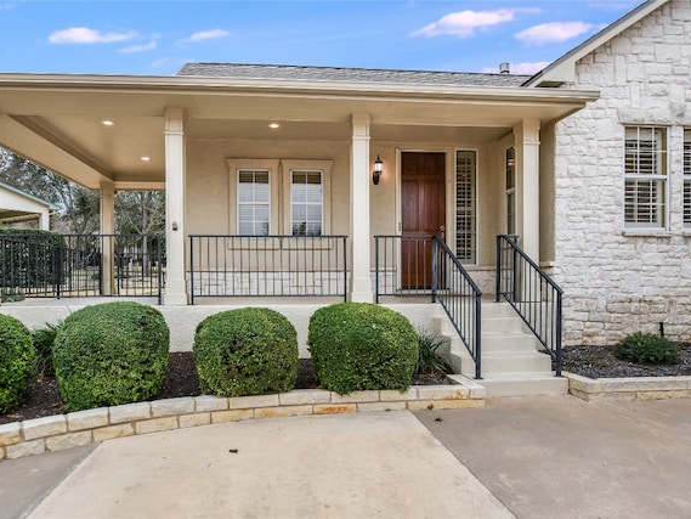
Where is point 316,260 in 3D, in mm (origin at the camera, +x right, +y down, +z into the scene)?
(-485, 19, 7465)

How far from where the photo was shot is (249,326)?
378 cm

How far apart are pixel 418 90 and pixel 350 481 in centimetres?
426

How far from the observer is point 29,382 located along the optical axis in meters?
3.81

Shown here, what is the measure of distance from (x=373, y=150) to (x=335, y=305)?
3.75 metres

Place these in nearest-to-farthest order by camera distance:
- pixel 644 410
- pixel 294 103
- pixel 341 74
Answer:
1. pixel 644 410
2. pixel 294 103
3. pixel 341 74

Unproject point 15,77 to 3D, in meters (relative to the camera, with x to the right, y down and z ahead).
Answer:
(-3.51, -1.94, 4.78)

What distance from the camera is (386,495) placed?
2543mm

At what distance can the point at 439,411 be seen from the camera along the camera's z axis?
404 centimetres

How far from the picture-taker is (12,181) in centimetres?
2568

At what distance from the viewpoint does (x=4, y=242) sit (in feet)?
17.9

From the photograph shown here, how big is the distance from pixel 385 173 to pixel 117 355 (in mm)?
5127

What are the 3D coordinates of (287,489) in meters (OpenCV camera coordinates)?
(-0.34, 1.33, 2.60)

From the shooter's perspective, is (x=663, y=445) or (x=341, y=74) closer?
(x=663, y=445)

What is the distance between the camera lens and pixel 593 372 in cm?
493

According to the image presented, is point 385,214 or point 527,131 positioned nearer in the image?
point 527,131

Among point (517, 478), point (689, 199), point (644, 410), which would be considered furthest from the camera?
point (689, 199)

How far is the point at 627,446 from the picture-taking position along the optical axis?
3291mm

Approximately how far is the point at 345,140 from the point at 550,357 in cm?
457

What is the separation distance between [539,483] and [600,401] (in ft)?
7.01

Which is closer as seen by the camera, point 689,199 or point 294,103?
point 294,103

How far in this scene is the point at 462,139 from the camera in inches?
287

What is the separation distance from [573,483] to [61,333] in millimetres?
3837
